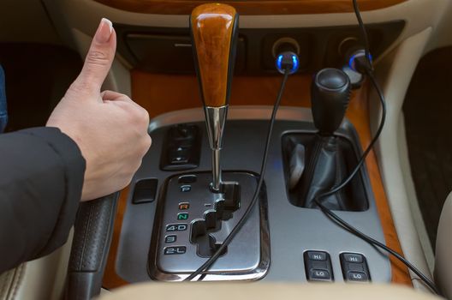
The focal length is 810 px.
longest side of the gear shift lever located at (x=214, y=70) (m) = 0.190
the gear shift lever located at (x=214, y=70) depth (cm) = 83.4
